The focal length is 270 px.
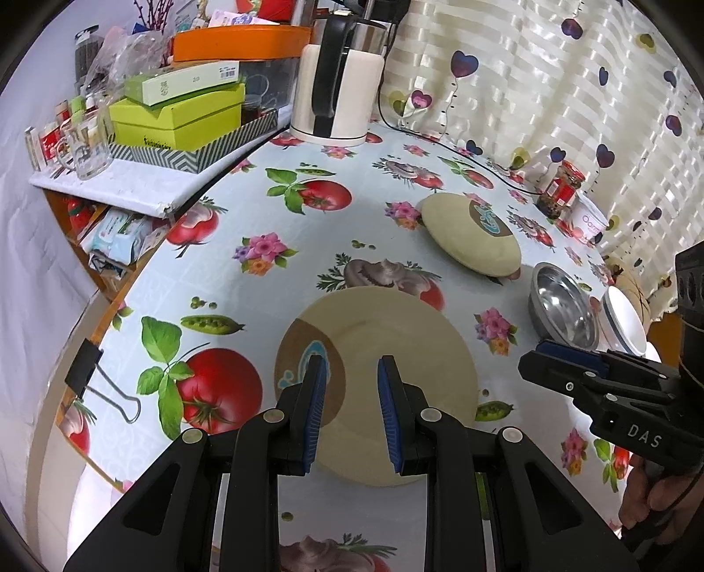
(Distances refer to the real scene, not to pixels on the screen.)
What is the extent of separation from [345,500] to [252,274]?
19.8 centimetres

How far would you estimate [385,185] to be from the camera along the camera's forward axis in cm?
35.8

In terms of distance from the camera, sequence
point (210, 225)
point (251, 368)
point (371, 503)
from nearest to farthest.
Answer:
1. point (371, 503)
2. point (251, 368)
3. point (210, 225)

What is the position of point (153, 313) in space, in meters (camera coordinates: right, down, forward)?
(-0.169, 0.016, 0.189)

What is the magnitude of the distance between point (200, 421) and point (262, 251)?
162 millimetres

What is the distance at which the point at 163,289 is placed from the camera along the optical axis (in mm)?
203

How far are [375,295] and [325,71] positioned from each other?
0.979 feet

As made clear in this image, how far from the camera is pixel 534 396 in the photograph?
211 mm

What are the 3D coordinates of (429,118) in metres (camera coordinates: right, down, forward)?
(0.184, -0.411, 0.512)

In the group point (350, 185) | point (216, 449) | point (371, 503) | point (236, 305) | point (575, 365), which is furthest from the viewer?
point (350, 185)

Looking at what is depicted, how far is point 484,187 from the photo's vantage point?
17.68 inches

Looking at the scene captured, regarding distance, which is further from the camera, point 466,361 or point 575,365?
point 466,361

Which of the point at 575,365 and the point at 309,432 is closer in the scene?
the point at 309,432

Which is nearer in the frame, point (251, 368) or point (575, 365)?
point (575, 365)

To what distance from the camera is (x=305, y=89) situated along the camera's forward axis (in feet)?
1.110

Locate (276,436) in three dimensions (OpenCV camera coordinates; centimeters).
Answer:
(-2.2, 4.2, 7.1)

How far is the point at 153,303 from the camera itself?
194 millimetres

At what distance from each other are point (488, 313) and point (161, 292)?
1.055 ft

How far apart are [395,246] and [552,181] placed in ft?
1.503

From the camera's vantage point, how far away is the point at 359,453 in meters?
0.158

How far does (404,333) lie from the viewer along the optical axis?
8.47 inches

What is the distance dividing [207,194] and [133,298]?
0.152 m

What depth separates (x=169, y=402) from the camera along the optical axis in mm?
155
